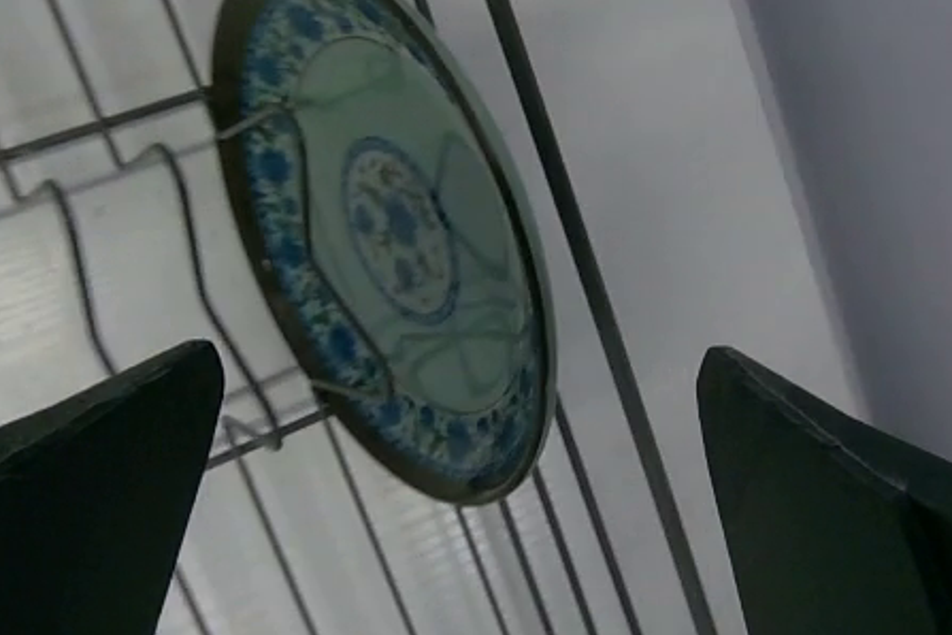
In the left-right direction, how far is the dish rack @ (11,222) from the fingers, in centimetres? 14.3cm to the left
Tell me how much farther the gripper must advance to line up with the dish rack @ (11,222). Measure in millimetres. 92mm
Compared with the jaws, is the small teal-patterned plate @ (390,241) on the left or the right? Left
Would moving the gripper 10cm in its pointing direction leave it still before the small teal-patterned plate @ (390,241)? No
